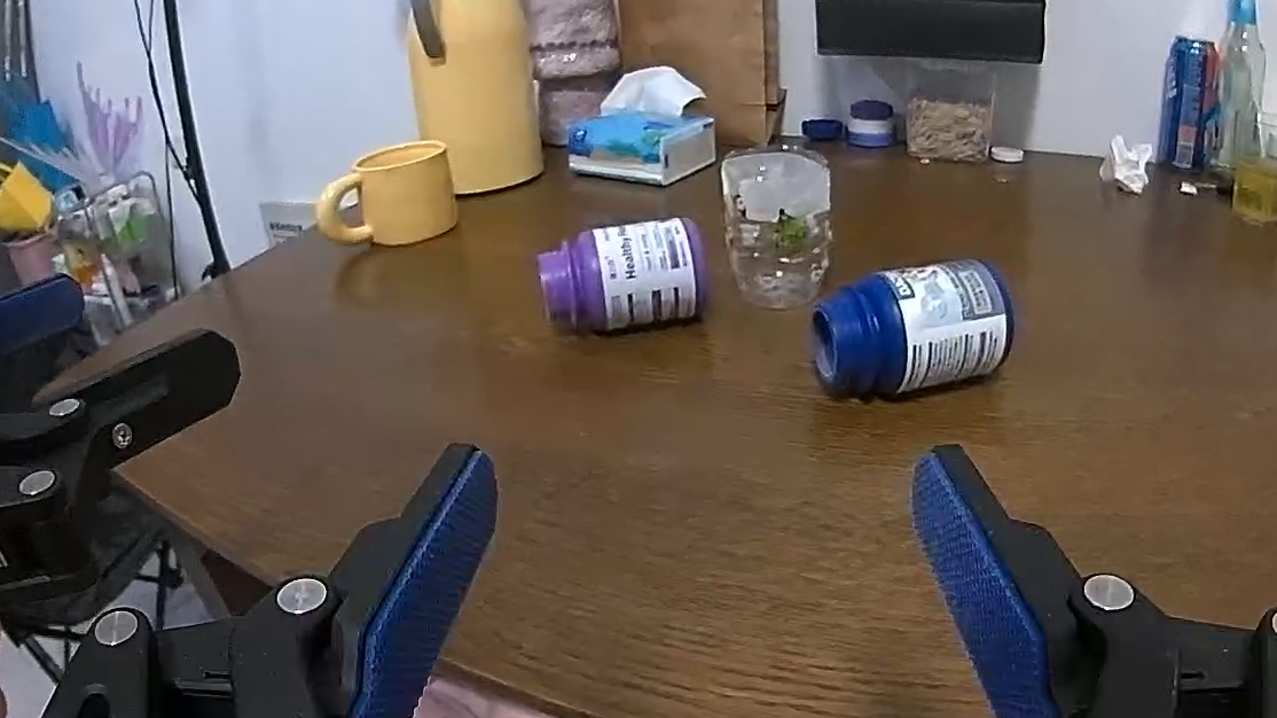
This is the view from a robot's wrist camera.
In the camera's view, which way would the purple bottle at 642,274 need to slide to line up with the blue bottle at 896,332: left or right? Answer: Right.
If a person looks straight into the lens, is the blue bottle at 896,332 on their right side relative to the purple bottle at 642,274? Answer: No.
Would the cup at 406,186 take up less of the picture if it were relocated to the blue bottle at 896,332's position? Answer: No.
Is the horizontal gap from the cup at 406,186 to the left edge bigger than half the image width? Answer: No.
If someone looks at a mirrored copy of this photo, which side, left or right, should they search for the cup at 406,186? Answer: Right.
